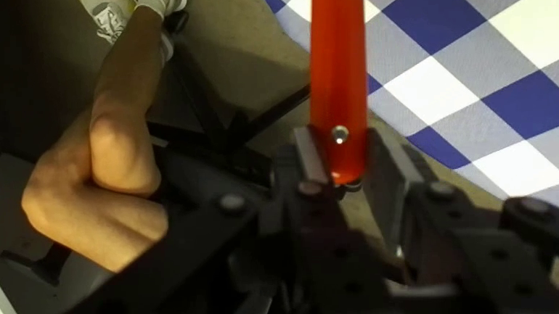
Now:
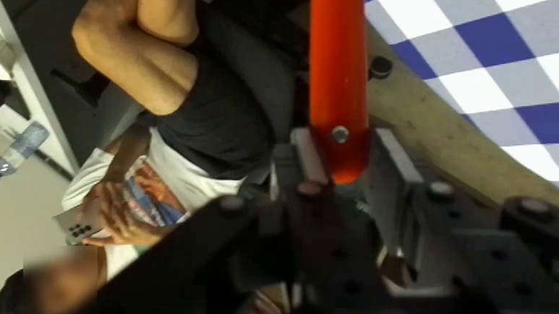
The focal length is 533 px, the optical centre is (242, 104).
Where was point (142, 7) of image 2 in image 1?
[97, 162]
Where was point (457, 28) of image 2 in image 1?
[485, 100]
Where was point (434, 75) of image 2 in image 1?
[464, 160]
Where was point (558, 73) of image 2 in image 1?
out of view
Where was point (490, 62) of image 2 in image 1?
[530, 130]
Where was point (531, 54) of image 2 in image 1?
out of view
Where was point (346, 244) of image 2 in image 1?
on the gripper
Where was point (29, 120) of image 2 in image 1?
out of view
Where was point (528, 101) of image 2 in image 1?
out of view
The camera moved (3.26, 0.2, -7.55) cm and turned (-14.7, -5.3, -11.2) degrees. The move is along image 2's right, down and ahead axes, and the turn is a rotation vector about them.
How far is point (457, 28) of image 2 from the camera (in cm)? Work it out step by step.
Same point in image 1: (485, 100)
Lens distortion: small
Corrected for the turn = (485, 100) rotated by (14.7, 5.3, 11.2) degrees = (564, 14)
Shift in x = 564 - 457 = 107 px
Pixels from centre = 564 - 242 = 322 px
Depth = (focal length * move right - pixels from centre * move ahead) / shift = (533 * 3.26 - 322 * (-7.55)) / 107 = (1737.58 - (-2431.1)) / 107 = 4168.68 / 107 = 39.0 cm
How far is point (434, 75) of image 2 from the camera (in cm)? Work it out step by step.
Same point in image 1: (464, 160)
Lens distortion: small
Corrected for the turn = (464, 160) rotated by (14.7, 5.3, 11.2) degrees = (521, 72)
Shift in x = 521 - 434 = 87 px
Pixels from centre = 521 - 242 = 279 px
Depth = (focal length * move right - pixels from centre * move ahead) / shift = (533 * 3.26 - 279 * (-7.55)) / 87 = (1737.58 - (-2106.45)) / 87 = 3844.03 / 87 = 44.2 cm
